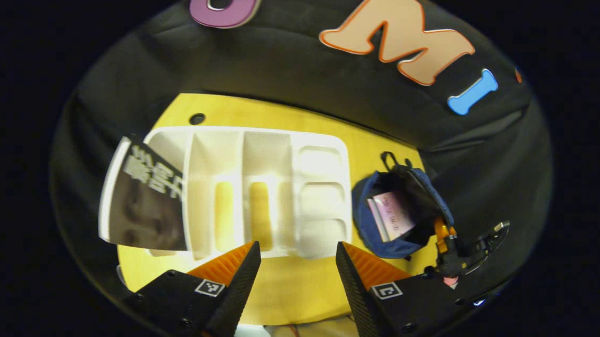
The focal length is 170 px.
> Quick one: the spot at pixel 333,195 nearer the lens than the spot at pixel 276,203?
Yes
> Quick one: the spot at pixel 337,290 nearer the lens than the spot at pixel 312,218?
No
> Quick one: the spot at pixel 276,83 nearer the lens than the spot at pixel 391,277?
No
> Between the spot at pixel 391,277 and the spot at pixel 333,195, what's the distance (mm)? Roughly is fine.
220 millimeters
> Straight-line distance, the spot at pixel 337,290 to the spot at pixel 276,83 (mm)? Roughly is fine.
695 millimeters
> How far away from the viewer does the spot at pixel 417,87 sit (mm)? Roughly is fine.
342 millimeters
> Can you measure the spot at pixel 312,218 to the spot at pixel 417,87 (mm)? Roughly is fine.
483 millimeters
